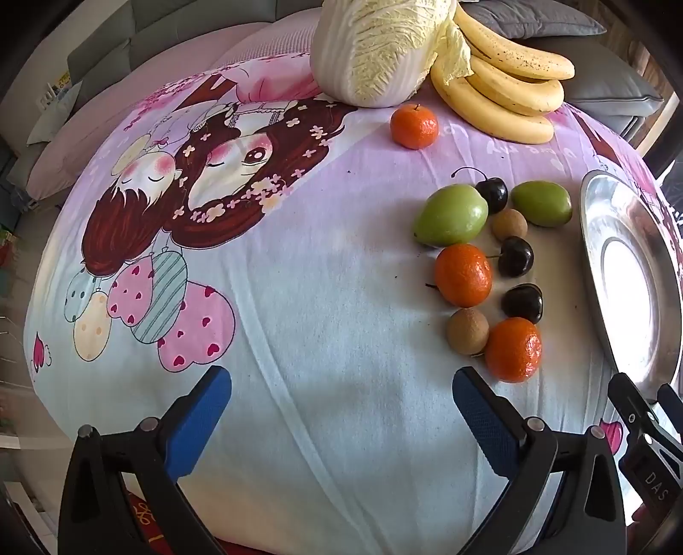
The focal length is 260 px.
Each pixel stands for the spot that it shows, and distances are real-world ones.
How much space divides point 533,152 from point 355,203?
0.695 feet

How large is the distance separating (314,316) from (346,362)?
0.107ft

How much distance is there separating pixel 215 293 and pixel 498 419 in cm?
17.2

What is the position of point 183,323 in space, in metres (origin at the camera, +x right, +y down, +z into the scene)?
(-0.109, 0.021, 0.157)

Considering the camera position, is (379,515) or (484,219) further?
(484,219)

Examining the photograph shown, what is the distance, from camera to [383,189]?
17.8 centimetres

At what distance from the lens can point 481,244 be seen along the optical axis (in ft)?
0.528

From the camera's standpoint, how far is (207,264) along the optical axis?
0.170m

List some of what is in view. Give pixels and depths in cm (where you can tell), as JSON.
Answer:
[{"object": "cartoon-print cloth", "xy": [325, 342], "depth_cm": 14.9}, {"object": "bowl", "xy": [628, 273]}]

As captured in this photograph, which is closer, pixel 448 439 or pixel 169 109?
pixel 448 439

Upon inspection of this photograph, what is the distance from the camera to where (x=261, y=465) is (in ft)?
0.418

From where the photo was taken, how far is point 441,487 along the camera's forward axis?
115mm

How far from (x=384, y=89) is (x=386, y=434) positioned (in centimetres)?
26.4

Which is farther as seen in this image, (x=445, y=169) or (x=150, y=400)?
(x=445, y=169)

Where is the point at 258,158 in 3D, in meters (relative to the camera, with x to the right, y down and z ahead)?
(-0.072, -0.118, 0.199)

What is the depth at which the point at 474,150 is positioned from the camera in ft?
0.617

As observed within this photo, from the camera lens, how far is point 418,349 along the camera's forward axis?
0.470ft

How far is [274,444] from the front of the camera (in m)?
0.131
